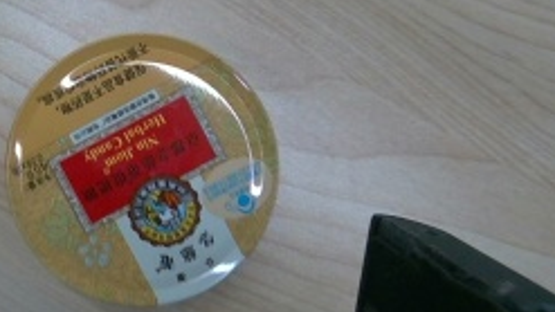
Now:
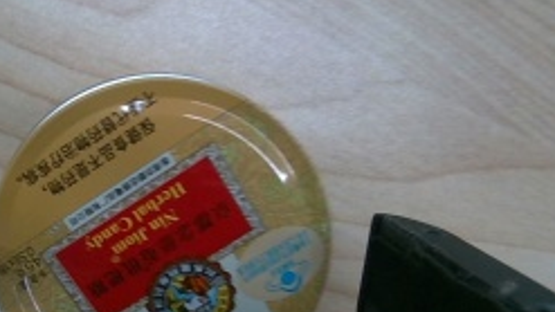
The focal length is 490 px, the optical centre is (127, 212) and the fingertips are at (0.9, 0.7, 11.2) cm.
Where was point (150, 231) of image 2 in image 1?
[136, 151]
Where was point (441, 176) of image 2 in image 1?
[375, 156]
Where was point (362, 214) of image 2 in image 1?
[313, 181]
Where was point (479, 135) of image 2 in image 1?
[406, 126]
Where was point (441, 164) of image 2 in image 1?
[375, 147]
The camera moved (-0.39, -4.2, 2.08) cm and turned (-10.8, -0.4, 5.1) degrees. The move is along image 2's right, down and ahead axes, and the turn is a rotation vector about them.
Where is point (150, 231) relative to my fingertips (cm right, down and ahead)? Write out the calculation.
Match in image 1: (136, 151)
Lens distortion: small
With the camera's turn undone = (136, 151) rotated by (10.8, 0.4, -5.1) degrees = (130, 53)
Parallax in y = 53 - 231 = -178 px
Pixels from centre = 53 - 212 = -159 px
Depth = (focal length * move down - pixels from centre * move ahead) / parallax = (490 * (-4.2) - (-159) * 2.08) / (-178) = (-2058 - (-330.72)) / (-178) = -1727.28 / (-178) = 9.7 cm
Right of the camera = (x - centre x) * depth / focal length = (150 - 127) * 9.7 / 490 = 0.5 cm
Down from the camera = (y - centre y) * depth / focal length = (231 - 212) * 9.7 / 490 = 0.4 cm
From the fingertips = (right, down, depth) - fingertips = (0.5, 0.4, 9.7) - (0.9, 0.7, 11.2) = (-0.4, -0.3, -1.5) cm
Between the fingers? yes
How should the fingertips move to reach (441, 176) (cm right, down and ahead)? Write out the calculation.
Match in image 1: (375, 156)
Lens distortion: small
With the camera's turn undone = (375, 156) rotated by (10.8, 0.4, -5.1) degrees = (380, 35)
Parallax in y = 35 - 176 = -141 px
Pixels from centre = 35 - 212 = -177 px
Depth = (focal length * move down - pixels from centre * move ahead) / parallax = (490 * (-4.2) - (-177) * 2.08) / (-141) = (-2058 - (-368.16)) / (-141) = -1689.84 / (-141) = 12.0 cm
Right of the camera = (x - centre x) * depth / focal length = (441 - 127) * 12.0 / 490 = 7.7 cm
Down from the camera = (y - centre y) * depth / focal length = (176 - 212) * 12.0 / 490 = -0.9 cm
From the fingertips = (right, down, depth) - fingertips = (7.7, -0.9, 12.0) - (0.9, 0.7, 11.2) = (6.8, -1.6, 0.8) cm
Between the fingers? no
